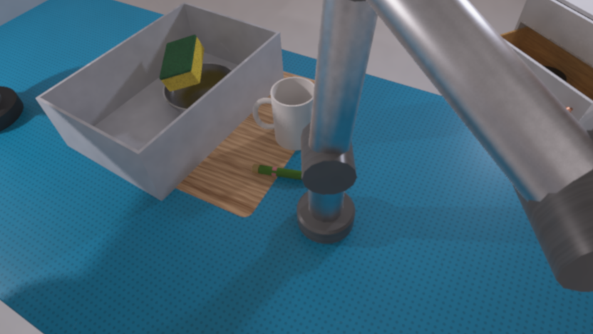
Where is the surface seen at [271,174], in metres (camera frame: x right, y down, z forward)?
(-0.045, 0.013, 0.708)

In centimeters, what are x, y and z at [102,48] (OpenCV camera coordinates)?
(-48.8, -29.7, 100.6)

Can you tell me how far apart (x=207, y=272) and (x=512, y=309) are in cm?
43.1

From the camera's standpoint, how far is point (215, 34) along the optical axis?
0.904 meters

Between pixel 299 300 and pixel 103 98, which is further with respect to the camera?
pixel 103 98

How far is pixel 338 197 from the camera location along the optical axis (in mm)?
569

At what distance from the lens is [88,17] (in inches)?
43.76

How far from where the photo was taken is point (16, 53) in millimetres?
1007

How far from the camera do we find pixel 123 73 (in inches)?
32.55

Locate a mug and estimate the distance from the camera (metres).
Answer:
[289, 115], 0.688 metres

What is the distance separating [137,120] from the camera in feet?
2.691

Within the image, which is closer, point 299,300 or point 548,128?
point 548,128

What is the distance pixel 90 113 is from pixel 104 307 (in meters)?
0.405

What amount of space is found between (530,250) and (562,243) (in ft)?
1.410

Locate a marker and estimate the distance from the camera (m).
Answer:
(276, 171), 0.703 m

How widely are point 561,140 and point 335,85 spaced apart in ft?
0.721

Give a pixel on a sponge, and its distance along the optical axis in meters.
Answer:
(182, 63), 0.791 meters

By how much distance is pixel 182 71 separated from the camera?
77.6cm

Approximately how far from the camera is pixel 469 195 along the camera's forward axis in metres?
0.674
